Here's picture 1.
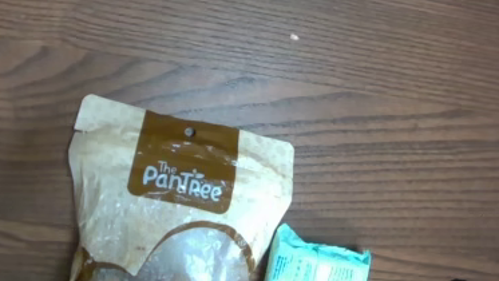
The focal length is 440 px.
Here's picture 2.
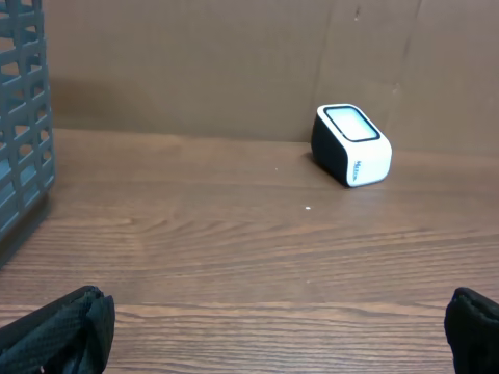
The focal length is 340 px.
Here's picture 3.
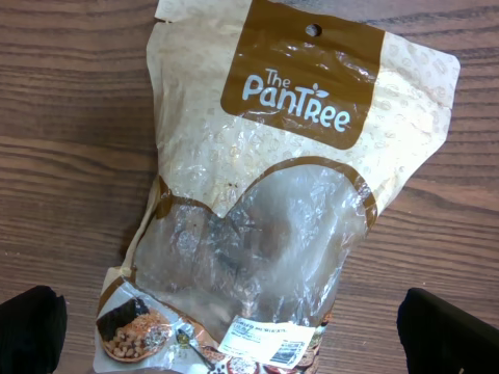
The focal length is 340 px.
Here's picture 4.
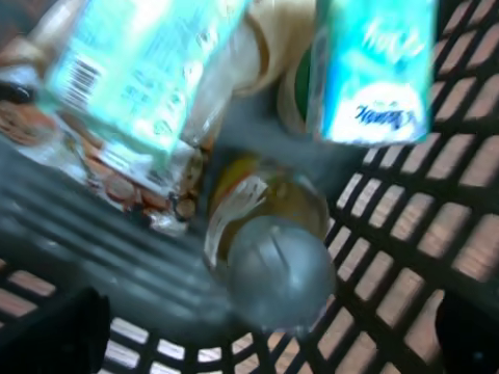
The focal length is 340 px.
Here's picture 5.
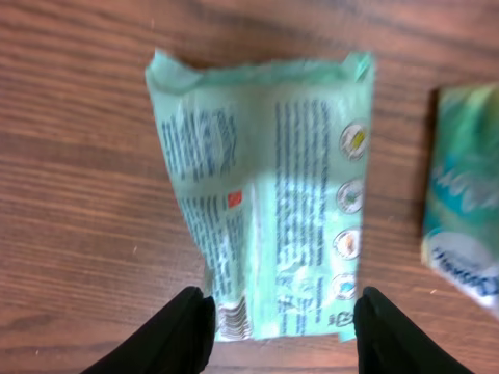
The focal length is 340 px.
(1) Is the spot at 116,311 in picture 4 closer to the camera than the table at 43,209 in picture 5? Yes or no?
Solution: No.
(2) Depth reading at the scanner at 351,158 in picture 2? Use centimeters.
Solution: Around 47.7 cm.
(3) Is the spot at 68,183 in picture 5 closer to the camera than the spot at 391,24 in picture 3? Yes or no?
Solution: Yes.
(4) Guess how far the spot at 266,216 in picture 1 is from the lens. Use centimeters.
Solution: Around 30.6 cm.
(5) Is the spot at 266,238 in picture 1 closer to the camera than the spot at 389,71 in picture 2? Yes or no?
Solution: Yes.
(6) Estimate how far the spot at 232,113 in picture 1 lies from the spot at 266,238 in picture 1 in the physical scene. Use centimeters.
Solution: Around 9.4 cm.
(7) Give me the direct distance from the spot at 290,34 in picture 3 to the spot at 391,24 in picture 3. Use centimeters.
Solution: Around 5.5 cm.
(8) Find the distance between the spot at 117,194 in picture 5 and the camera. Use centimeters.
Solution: Around 15.4 cm.
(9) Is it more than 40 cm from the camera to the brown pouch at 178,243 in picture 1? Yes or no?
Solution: No.
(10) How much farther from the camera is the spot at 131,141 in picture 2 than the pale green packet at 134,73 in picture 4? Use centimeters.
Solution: 36.7 cm.
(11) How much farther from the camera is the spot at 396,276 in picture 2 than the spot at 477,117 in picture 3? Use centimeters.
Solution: 14.8 cm.
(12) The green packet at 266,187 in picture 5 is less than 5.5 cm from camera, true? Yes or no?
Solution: No.
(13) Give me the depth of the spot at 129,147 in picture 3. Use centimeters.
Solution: Around 19.2 cm.
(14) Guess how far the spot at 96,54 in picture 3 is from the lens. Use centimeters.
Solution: Around 17.7 cm.
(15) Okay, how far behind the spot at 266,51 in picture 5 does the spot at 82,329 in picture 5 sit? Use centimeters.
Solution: Around 5.0 cm.
